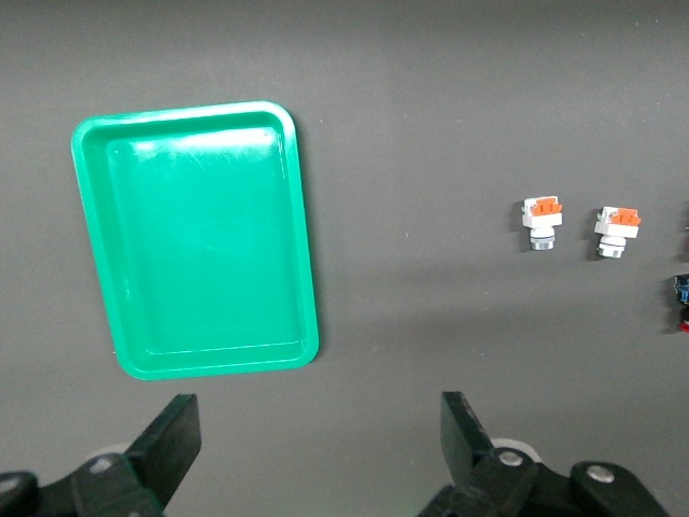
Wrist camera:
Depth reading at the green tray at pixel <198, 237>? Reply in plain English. 0.532 meters, roughly.
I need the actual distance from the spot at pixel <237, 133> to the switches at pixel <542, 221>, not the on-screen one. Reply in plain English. Around 0.384 meters.
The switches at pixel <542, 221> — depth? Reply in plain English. That's 0.501 meters.
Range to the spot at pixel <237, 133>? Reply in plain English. About 0.506 meters from the camera.
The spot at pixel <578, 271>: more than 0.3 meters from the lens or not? yes
